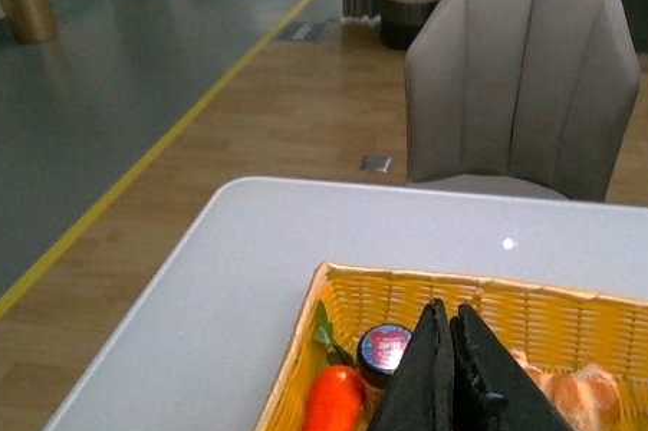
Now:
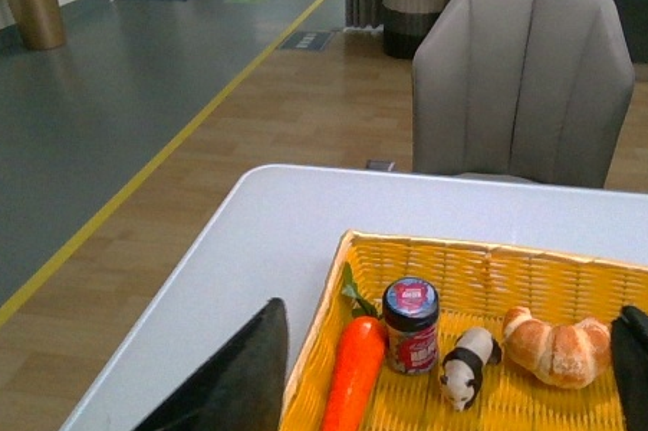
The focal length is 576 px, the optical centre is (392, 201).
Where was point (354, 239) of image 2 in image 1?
[329, 272]
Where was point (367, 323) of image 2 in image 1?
[341, 374]
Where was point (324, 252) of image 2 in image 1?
[301, 277]
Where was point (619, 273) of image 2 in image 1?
[627, 310]
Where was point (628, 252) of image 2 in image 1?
[635, 275]
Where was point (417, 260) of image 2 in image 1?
[400, 296]
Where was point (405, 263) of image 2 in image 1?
[387, 299]
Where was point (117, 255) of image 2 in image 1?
[105, 258]
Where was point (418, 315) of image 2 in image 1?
[396, 371]
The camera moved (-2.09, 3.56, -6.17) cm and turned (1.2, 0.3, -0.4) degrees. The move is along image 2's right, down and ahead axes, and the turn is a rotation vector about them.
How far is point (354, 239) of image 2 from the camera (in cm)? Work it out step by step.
Same point in image 1: (329, 272)
Lens distortion: small
With the camera's turn undone = (329, 272) rotated by (-1.2, -0.3, 0.4) degrees = (325, 284)
Shift in y = 284 - 239 = 45 px
Pixels from centre = 284 - 201 = 83 px
Depth = (focal length * move down - pixels from centre * move ahead) / shift = (576 * 3.56 - 83 * (-6.17)) / 45 = (2050.56 - (-512.11)) / 45 = 2562.67 / 45 = 56.9 cm
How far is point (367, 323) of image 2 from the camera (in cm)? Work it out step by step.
Same point in image 1: (341, 374)
Lens distortion: small
With the camera's turn undone = (341, 374) rotated by (-1.2, -0.3, 0.4) degrees = (336, 387)
Shift in y = 387 - 323 = 64 px
Pixels from centre = 387 - 201 = 186 px
Depth = (focal length * move down - pixels from centre * move ahead) / shift = (576 * 3.56 - 186 * (-6.17)) / 64 = (2050.56 - (-1147.62)) / 64 = 3198.18 / 64 = 50.0 cm
